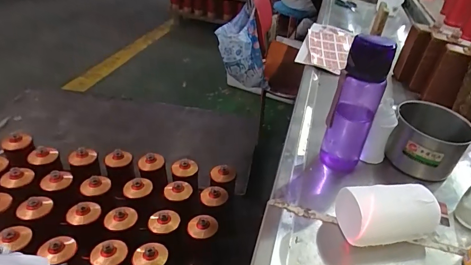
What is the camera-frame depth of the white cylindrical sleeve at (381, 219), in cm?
48.5
